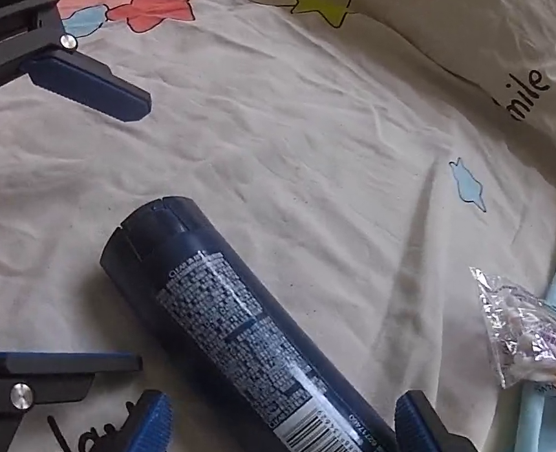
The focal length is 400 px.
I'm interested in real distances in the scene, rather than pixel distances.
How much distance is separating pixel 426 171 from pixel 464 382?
12.0 centimetres

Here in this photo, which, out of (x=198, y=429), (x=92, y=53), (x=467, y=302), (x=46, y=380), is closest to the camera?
(x=46, y=380)

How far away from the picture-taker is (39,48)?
4.48 inches

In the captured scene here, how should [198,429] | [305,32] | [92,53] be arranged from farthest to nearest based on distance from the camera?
1. [305,32]
2. [92,53]
3. [198,429]

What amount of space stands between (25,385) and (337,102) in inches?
8.58

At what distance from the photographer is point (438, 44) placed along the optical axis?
0.270 metres

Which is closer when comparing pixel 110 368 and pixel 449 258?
pixel 110 368

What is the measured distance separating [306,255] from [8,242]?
0.132 metres

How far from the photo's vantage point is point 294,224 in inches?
6.90

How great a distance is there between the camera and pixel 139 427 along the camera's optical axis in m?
0.086

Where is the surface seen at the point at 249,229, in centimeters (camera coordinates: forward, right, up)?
(17.0, -1.2, -0.1)

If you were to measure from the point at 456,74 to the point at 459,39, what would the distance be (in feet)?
0.097

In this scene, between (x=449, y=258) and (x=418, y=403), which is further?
(x=449, y=258)

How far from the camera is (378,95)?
0.822 feet

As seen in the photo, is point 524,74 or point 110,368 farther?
point 524,74

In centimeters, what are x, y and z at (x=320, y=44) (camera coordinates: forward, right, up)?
(27.7, 3.1, 13.8)

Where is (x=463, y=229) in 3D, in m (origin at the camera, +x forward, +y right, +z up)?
(0.193, 0.097, 0.001)

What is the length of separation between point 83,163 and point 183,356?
11.7cm

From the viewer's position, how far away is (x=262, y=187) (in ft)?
0.605

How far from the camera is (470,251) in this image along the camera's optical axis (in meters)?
0.184

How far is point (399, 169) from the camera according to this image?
0.689 feet

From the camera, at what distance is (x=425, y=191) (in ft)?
0.670

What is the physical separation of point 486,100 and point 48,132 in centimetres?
29.5
